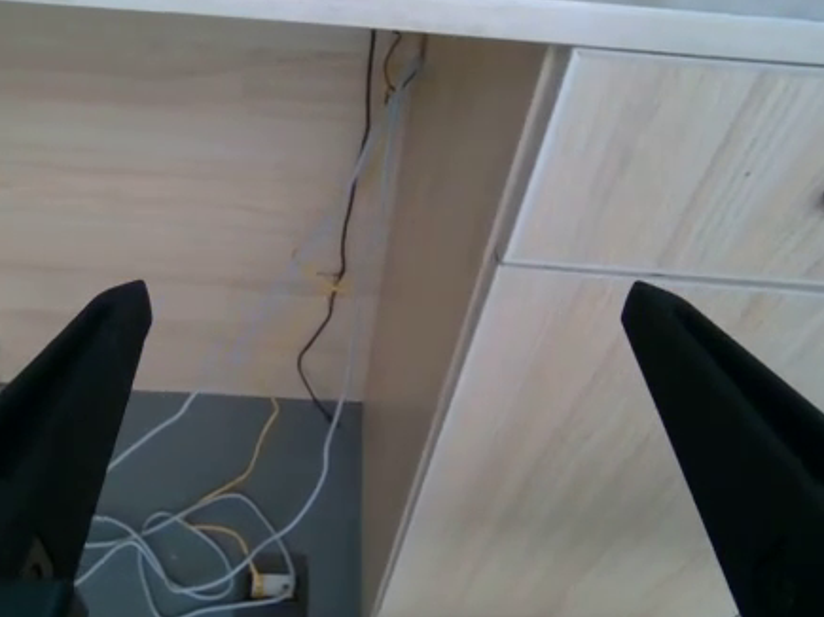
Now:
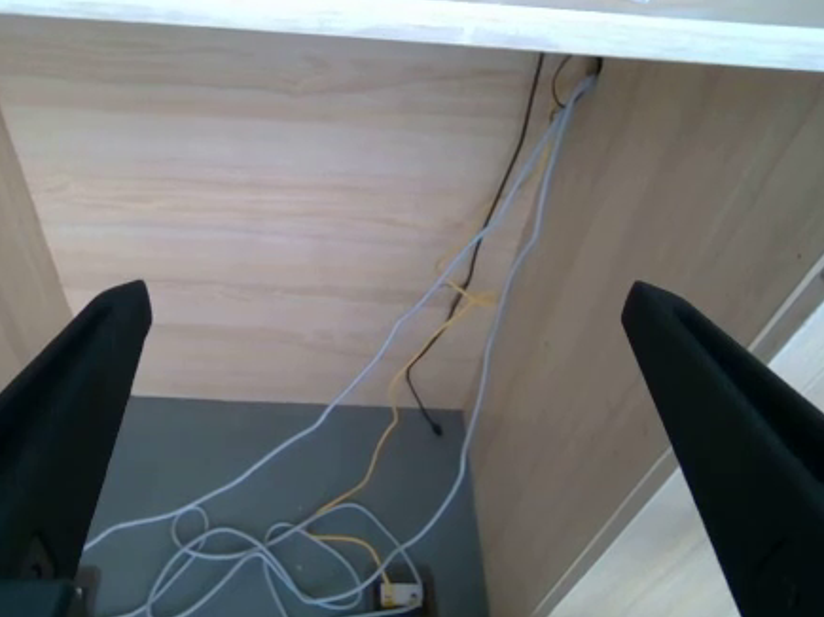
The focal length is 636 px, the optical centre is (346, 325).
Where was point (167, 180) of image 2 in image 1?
[24, 164]
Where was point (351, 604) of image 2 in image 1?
[220, 594]
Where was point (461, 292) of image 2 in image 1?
[336, 281]
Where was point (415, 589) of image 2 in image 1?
[287, 579]
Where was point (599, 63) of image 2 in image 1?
[424, 42]
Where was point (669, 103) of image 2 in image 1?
[449, 84]
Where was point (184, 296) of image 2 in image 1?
[54, 282]
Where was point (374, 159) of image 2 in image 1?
[227, 145]
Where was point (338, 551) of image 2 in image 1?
[214, 541]
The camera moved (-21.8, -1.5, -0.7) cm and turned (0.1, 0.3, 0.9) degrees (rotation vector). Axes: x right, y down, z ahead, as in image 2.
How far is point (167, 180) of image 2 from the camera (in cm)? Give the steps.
Match in image 1: (24, 164)
Lens distortion: small
Without the rotation = (24, 164) rotated by (-0.1, -0.3, -0.9) degrees = (17, 170)
Parallax in x = 17 - 167 = -150 px
Pixels from centre = 17 - 346 = -329 px
Depth = (focal length * move right - pixels from centre * move ahead) / parallax = (636 * (-21.8) - (-329) * (-0.7)) / (-150) = (-13864.8 - 230.3) / (-150) = -14095.1 / (-150) = 94.0 cm
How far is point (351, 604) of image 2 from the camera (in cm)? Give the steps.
Match in image 1: (220, 594)
Lens distortion: small
Without the rotation = (220, 594) rotated by (-0.1, -0.3, -0.9) degrees = (221, 598)
Parallax in x = 221 - 351 = -130 px
Pixels from centre = 221 - 346 = -125 px
Depth = (focal length * move right - pixels from centre * move ahead) / parallax = (636 * (-21.8) - (-125) * (-0.7)) / (-130) = (-13864.8 - 87.5) / (-130) = -13952.3 / (-130) = 107.3 cm
